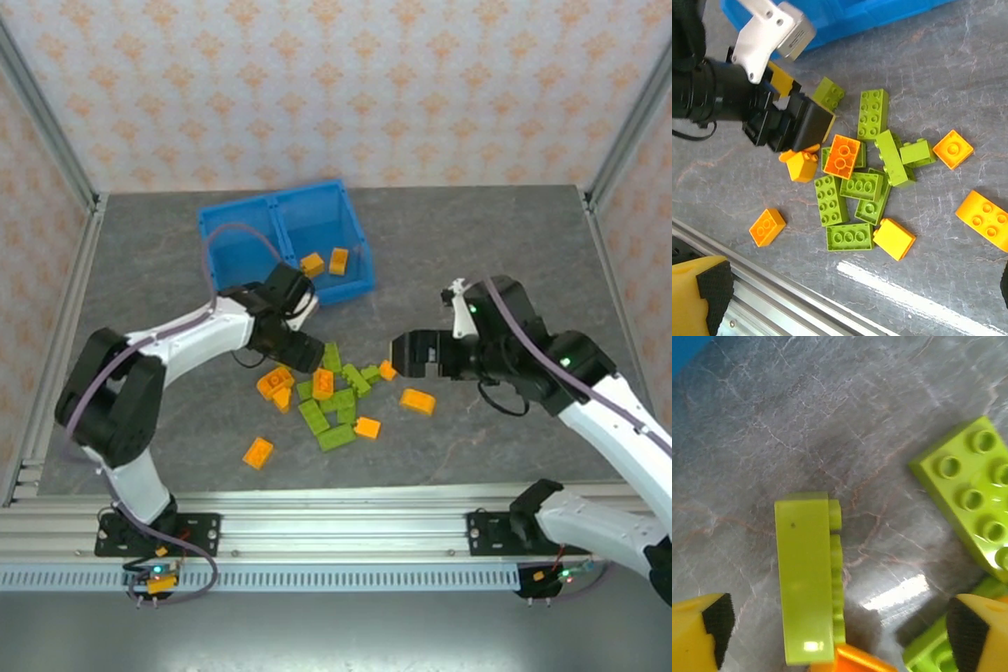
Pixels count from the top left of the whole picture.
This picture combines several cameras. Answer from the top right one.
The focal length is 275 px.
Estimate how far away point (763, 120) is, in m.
0.261
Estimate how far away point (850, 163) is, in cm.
33.3
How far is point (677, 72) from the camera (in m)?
0.212
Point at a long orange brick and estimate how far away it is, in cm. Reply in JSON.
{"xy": [990, 220], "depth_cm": 26.5}
